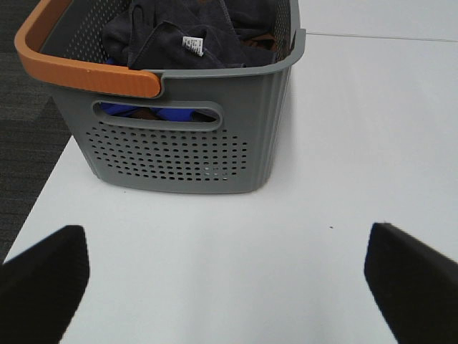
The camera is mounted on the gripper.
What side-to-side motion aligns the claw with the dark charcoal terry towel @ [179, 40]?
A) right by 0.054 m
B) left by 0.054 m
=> B
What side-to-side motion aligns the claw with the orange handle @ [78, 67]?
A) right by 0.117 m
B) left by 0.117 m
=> B
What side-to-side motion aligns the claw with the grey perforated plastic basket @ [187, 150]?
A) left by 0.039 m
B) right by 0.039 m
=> A
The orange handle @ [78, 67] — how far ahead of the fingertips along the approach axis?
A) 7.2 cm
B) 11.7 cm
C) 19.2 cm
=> C
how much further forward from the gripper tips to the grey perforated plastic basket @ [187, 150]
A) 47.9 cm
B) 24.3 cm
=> B
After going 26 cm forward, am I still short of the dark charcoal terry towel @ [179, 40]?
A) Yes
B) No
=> A
